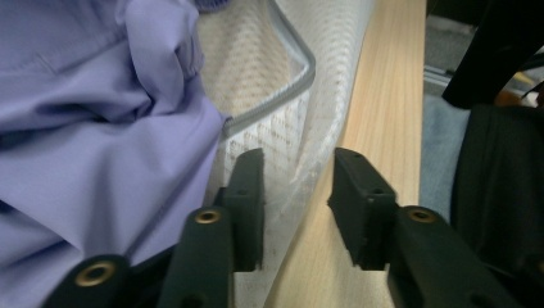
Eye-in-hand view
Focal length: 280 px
If I'm looking through this camera, how far away is the spot at pixel (353, 109)? Measure in centimetres. Format: JSON
Answer: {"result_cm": 16.2}
Assess if the spot at pixel (37, 195) is at a larger distance from the camera than the spot at pixel (290, 134). Format: JSON
Answer: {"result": false}
How far away does the spot at pixel (449, 40) sit from the point where this was shot? Measure in centimetres. Format: JSON
Answer: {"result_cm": 165.2}
How far from the spot at pixel (232, 103) is the spot at pixel (236, 193)? Measure in centimetres. Format: JSON
Answer: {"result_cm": 8.7}
